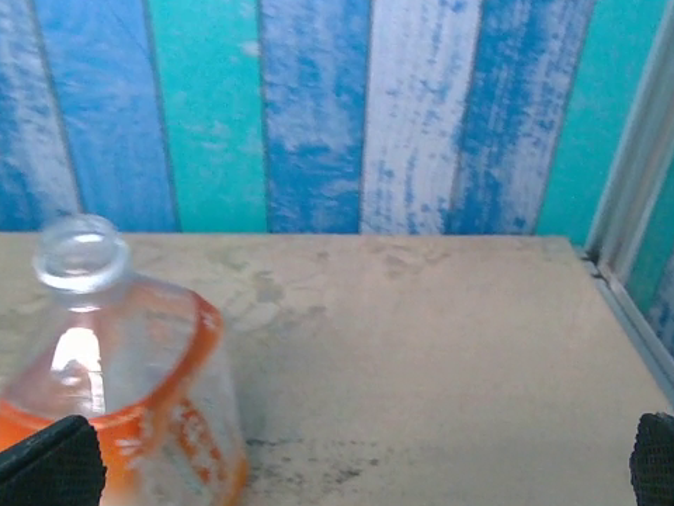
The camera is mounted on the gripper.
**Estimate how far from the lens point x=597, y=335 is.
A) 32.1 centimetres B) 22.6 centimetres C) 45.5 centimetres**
C)

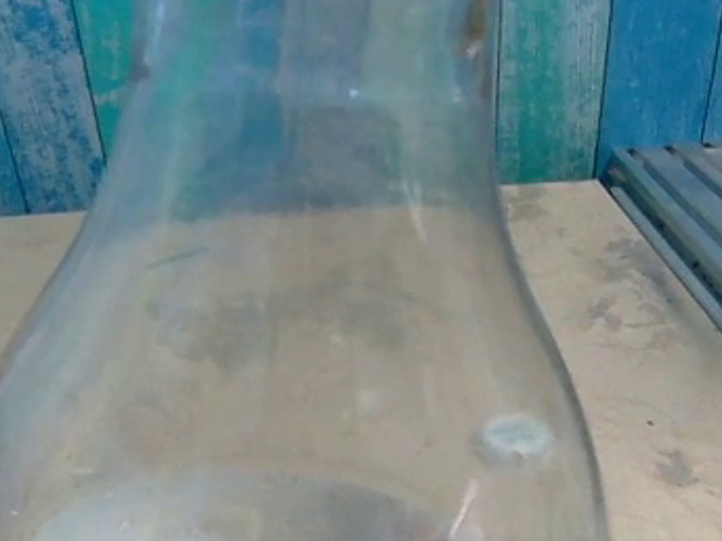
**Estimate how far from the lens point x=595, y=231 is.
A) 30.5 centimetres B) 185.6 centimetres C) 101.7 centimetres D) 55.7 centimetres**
D)

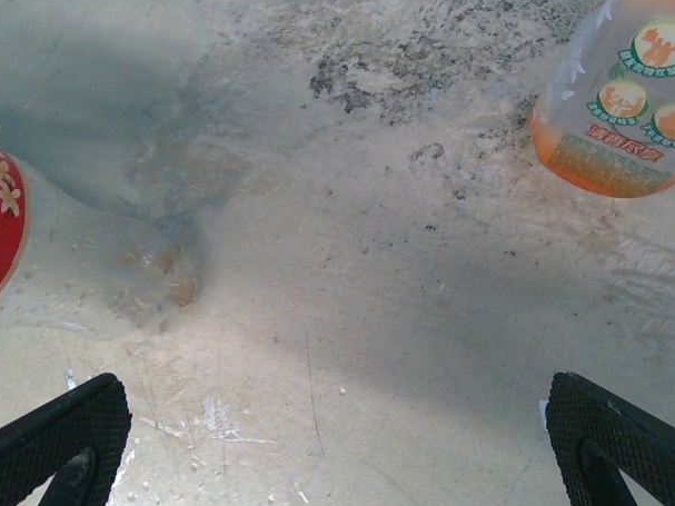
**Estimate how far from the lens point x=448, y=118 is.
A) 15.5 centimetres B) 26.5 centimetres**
B)

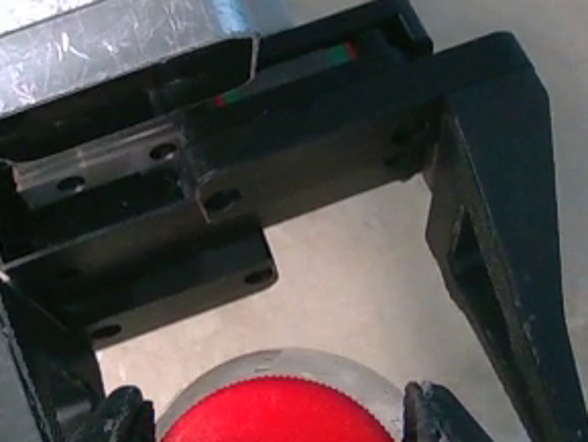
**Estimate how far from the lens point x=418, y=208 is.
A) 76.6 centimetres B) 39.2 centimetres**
B)

